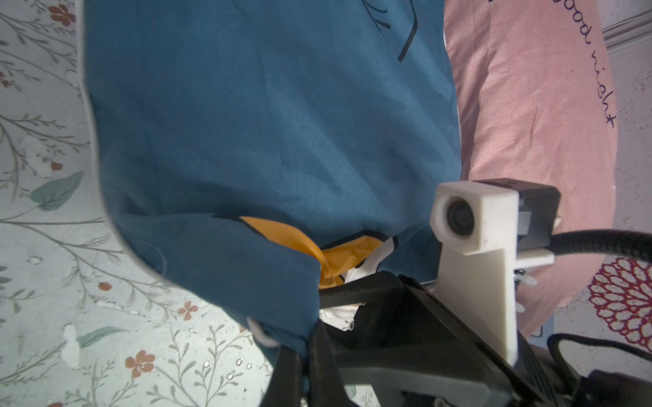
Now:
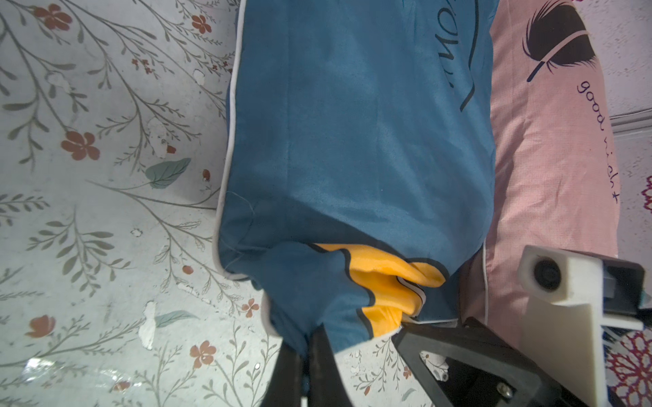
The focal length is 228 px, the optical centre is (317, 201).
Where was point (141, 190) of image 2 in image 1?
[29, 216]
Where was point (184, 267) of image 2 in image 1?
[100, 284]
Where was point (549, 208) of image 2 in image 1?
[524, 148]
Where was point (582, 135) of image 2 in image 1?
[559, 55]
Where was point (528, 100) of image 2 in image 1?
[491, 25]
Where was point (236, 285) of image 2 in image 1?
[166, 291]
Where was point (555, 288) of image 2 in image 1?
moved
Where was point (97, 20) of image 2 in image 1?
out of view
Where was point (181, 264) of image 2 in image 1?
[95, 282]
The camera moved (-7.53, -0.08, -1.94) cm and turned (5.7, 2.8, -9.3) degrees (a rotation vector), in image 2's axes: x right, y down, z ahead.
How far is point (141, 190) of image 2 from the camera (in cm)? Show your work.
In image 1: (29, 216)
Lens distortion: small
With the camera's turn undone = (29, 216) rotated by (-5.7, -2.8, 9.3) degrees = (-3, 189)
Disparity in x = -3 - 141 = -144 px
Pixels from centre = -3 - 317 = -320 px
Depth = (focal length * move right - pixels from centre * move ahead) / disparity = (228 * (-7.53) - (-320) * (-1.94)) / (-144) = (-1716.84 - 620.8) / (-144) = -2337.64 / (-144) = 16.2 cm
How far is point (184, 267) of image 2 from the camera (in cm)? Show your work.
In image 1: (100, 284)
Lens distortion: small
With the camera's turn undone = (100, 284) rotated by (-5.7, -2.8, 9.3) degrees = (56, 275)
Disparity in x = 56 - 184 = -128 px
Pixels from centre = 56 - 317 = -261 px
Depth = (focal length * move right - pixels from centre * move ahead) / disparity = (228 * (-7.53) - (-261) * (-1.94)) / (-128) = (-1716.84 - 506.34) / (-128) = -2223.18 / (-128) = 17.4 cm
